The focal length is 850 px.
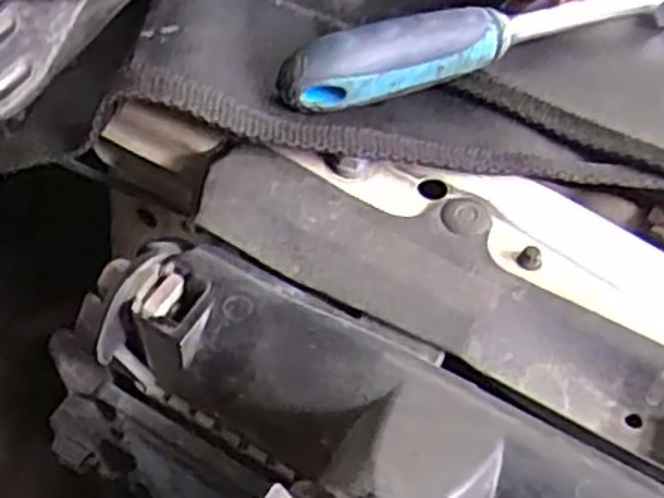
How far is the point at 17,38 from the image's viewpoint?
28.1cm

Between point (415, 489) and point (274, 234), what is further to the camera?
point (274, 234)

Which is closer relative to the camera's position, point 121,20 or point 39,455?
point 121,20

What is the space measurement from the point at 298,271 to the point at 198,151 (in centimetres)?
6.9

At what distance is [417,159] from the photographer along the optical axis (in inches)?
11.01

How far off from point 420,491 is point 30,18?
0.201m

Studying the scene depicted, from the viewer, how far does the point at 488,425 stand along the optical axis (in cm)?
21.4

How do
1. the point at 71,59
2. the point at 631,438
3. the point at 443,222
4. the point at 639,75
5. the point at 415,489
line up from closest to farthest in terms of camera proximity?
the point at 415,489
the point at 631,438
the point at 443,222
the point at 71,59
the point at 639,75

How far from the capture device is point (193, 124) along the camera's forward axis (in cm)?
29.3

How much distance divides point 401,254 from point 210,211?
60 mm

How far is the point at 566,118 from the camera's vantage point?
0.992 feet

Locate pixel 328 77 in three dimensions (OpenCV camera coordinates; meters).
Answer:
(-0.002, -0.056, 0.280)

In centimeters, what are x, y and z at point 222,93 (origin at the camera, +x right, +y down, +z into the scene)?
(-3.6, -5.0, 27.6)

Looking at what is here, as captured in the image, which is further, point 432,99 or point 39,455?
point 39,455

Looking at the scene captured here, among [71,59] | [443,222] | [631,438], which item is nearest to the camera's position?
[631,438]

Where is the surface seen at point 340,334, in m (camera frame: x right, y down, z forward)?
(0.002, 0.023, 0.231)

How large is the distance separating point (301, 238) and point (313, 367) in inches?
1.90

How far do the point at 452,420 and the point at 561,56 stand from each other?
7.10 inches

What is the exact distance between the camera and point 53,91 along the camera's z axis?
0.969 ft

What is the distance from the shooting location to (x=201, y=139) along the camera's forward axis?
29.2 centimetres

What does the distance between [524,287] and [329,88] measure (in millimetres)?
91

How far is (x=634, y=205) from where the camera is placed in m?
0.296

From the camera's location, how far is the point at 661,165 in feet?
0.938
